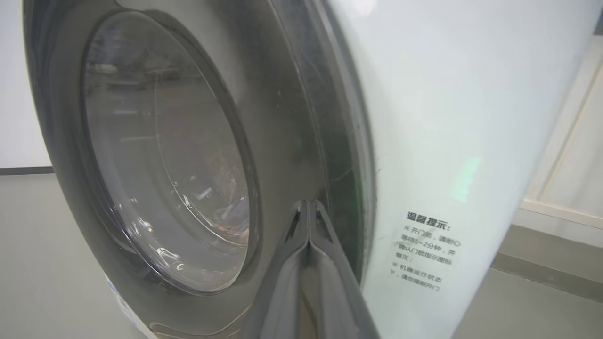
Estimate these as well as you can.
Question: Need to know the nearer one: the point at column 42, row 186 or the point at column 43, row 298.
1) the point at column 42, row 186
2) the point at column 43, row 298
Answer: 2)

